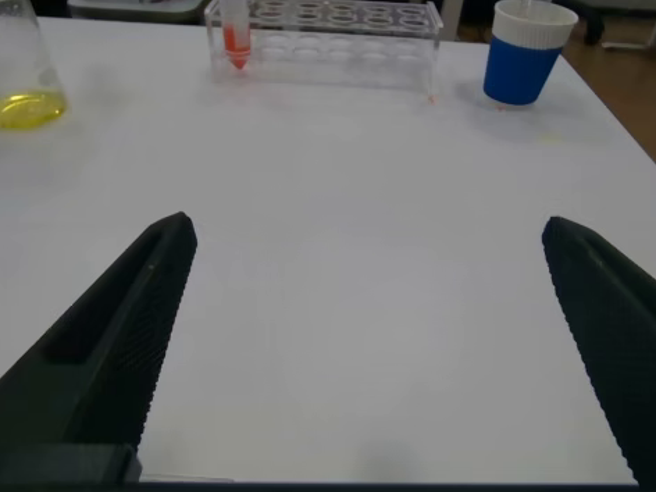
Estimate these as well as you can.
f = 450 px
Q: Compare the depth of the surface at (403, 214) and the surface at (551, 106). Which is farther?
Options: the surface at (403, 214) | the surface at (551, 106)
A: the surface at (551, 106)
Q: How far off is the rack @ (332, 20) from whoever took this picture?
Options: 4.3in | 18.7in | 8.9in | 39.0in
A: 18.7in
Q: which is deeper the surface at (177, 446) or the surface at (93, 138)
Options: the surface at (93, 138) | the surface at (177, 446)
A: the surface at (93, 138)
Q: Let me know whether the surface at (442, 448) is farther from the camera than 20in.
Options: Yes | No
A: No
